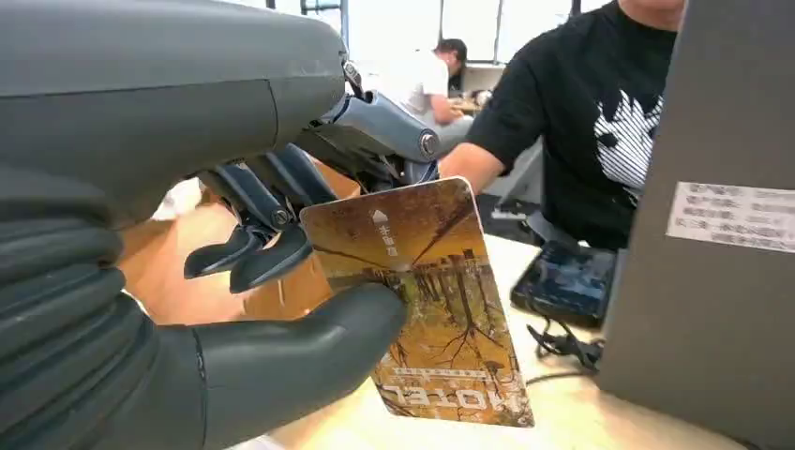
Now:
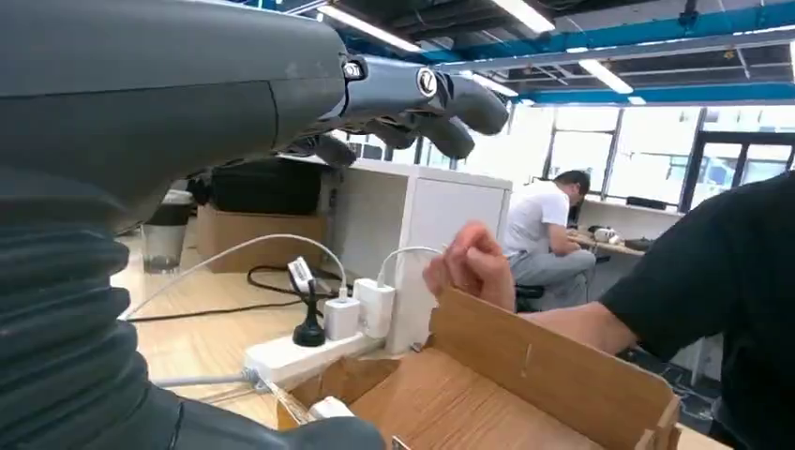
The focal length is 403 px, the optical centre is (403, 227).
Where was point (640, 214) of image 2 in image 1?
hidden
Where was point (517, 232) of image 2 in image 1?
[402, 107]
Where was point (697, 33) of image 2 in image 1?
out of view
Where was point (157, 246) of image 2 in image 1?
out of view
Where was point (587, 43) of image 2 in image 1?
out of view
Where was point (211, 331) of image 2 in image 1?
out of view
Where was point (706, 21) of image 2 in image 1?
out of view
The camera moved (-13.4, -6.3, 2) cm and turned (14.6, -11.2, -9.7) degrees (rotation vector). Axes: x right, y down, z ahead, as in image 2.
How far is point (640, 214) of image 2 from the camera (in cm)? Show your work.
Match in image 1: hidden, so can't triangulate
Depth by eye ≈ 233.5 cm
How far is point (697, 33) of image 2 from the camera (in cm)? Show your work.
Match in image 1: out of view, so can't triangulate
Depth by eye ≈ 298.4 cm
